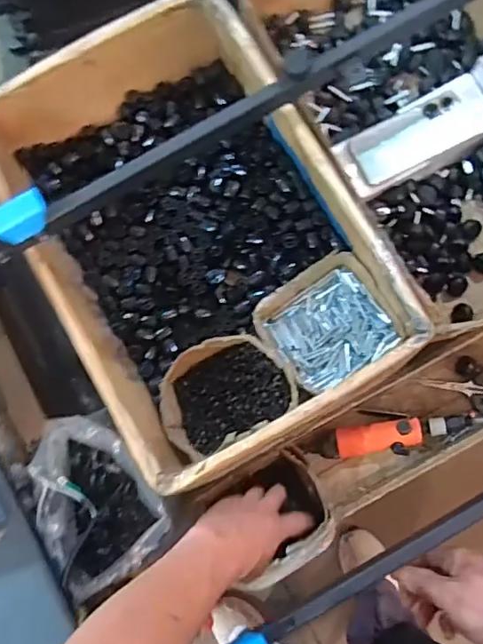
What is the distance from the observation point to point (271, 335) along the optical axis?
0.728 metres

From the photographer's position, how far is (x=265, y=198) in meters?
0.753

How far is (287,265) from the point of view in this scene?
0.737 metres

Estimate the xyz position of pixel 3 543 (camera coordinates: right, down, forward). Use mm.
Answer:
(-222, 212, 530)

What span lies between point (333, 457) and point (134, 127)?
21.00 inches

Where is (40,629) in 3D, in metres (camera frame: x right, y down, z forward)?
(-0.182, 0.284, 0.504)

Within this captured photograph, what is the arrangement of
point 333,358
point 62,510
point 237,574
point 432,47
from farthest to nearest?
point 432,47 → point 333,358 → point 62,510 → point 237,574

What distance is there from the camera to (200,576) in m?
0.468

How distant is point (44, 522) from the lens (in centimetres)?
59.9

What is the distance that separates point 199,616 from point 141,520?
22.4 cm

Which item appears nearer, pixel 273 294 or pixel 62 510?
pixel 62 510

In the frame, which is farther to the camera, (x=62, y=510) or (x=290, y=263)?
(x=290, y=263)

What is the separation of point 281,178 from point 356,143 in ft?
0.363

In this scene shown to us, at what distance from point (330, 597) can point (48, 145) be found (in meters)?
0.689

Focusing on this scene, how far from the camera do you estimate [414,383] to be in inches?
29.93

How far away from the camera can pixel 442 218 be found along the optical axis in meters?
0.732

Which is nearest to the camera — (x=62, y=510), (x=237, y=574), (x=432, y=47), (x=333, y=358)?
(x=237, y=574)

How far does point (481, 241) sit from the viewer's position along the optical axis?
0.749 m

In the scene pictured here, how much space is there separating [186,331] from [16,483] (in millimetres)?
275

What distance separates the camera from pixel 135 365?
74.1 cm

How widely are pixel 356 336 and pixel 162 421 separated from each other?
0.897 ft

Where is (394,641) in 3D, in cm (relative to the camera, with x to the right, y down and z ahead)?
(28.8, 59.9, 95.4)

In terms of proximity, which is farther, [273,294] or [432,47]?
[432,47]
